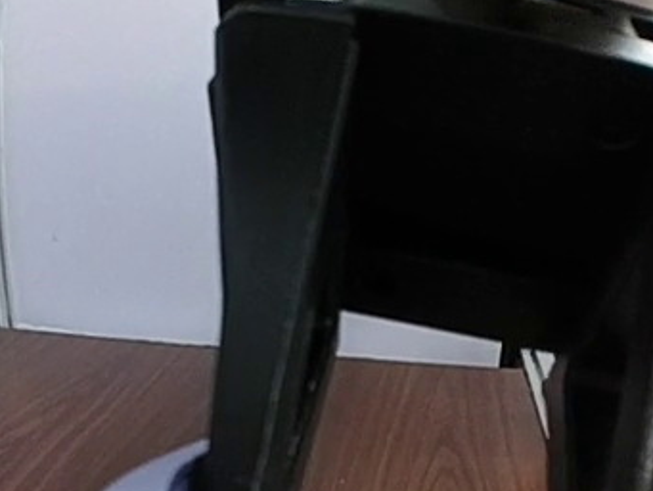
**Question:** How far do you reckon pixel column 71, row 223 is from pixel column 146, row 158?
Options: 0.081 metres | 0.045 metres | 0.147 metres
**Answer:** 0.147 metres

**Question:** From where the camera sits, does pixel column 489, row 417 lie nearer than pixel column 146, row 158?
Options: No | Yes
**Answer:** Yes

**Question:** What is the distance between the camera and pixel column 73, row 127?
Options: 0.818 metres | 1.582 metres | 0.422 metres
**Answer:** 0.818 metres

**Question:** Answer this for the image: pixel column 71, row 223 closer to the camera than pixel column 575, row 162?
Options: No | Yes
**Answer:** No

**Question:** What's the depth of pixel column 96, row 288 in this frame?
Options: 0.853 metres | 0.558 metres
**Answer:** 0.853 metres

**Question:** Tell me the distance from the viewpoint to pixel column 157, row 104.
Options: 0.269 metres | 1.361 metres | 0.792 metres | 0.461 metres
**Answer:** 0.792 metres

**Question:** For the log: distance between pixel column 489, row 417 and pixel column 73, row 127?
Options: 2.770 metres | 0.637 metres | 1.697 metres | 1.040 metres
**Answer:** 0.637 metres

